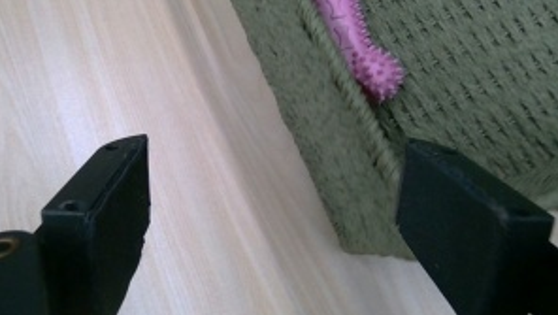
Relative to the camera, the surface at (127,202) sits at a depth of 8.1 cm.
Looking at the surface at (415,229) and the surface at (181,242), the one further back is the surface at (181,242).
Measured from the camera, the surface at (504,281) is 7.3 cm away.
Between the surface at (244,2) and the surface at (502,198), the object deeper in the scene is the surface at (244,2).
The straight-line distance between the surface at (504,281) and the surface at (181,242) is 20.2 cm.
